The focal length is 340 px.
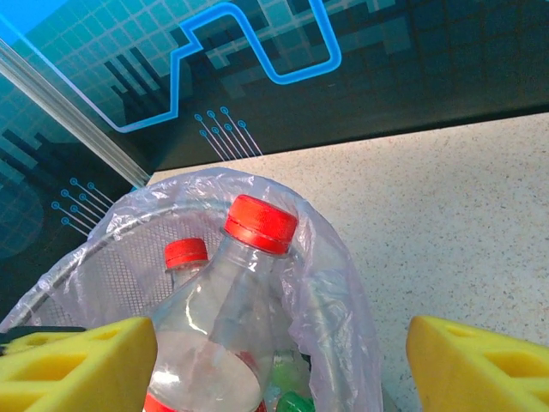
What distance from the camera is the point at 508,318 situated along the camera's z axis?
33.9 centimetres

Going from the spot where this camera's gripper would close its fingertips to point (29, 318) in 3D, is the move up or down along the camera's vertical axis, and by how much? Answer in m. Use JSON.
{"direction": "down", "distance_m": 0.044}

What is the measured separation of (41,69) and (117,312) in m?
0.729

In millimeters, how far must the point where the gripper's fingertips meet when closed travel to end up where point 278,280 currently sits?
52

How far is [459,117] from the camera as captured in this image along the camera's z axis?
51.5 centimetres

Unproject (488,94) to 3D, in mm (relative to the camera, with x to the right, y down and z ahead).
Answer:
(303, -163, 473)

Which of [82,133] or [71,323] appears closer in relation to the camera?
[71,323]

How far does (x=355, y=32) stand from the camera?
1.521 ft

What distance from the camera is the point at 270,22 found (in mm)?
492

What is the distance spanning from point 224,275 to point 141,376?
0.188 ft

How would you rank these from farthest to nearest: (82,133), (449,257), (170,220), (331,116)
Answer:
(82,133) > (331,116) > (449,257) > (170,220)

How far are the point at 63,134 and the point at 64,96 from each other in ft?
0.292

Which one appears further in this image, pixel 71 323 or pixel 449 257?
pixel 449 257

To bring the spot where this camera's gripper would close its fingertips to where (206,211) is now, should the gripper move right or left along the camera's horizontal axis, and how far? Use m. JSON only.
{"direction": "left", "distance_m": 0.044}

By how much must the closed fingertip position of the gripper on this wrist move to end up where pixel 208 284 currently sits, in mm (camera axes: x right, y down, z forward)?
(-29, -4, 46)

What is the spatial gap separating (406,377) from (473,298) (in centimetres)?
11.3

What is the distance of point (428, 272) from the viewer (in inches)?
15.97

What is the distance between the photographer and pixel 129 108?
0.751 m

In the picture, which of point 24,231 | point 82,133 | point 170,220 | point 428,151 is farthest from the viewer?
point 82,133

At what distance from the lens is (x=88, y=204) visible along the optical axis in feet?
2.798

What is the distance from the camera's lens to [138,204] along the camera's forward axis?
234 mm

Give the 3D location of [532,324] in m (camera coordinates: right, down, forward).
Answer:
(0.252, 0.113, 0.327)

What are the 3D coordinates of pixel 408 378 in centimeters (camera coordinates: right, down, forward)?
(13.9, 17.8, 34.9)

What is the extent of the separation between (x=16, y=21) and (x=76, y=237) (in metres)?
0.469

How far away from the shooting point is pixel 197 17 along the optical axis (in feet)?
1.711

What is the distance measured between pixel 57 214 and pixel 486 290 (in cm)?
86.7

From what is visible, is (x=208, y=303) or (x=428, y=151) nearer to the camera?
(x=208, y=303)
